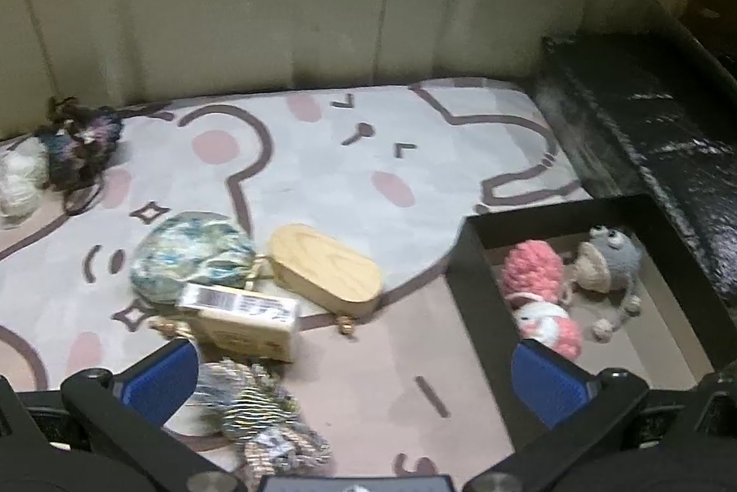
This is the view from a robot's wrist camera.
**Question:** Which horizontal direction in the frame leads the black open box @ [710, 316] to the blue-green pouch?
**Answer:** Left.

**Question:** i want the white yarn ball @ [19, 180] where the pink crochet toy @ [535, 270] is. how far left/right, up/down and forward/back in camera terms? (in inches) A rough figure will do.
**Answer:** 17 inches right, then 3 inches down, then 2 inches back.

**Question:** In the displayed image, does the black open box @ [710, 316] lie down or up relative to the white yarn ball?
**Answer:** Down.

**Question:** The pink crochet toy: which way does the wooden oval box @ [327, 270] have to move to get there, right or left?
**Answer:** Right.

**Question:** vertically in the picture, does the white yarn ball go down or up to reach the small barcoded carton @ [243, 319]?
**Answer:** Down.

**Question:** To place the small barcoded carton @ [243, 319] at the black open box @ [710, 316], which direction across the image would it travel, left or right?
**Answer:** Right.

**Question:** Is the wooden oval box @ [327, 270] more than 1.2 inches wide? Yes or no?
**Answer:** Yes.

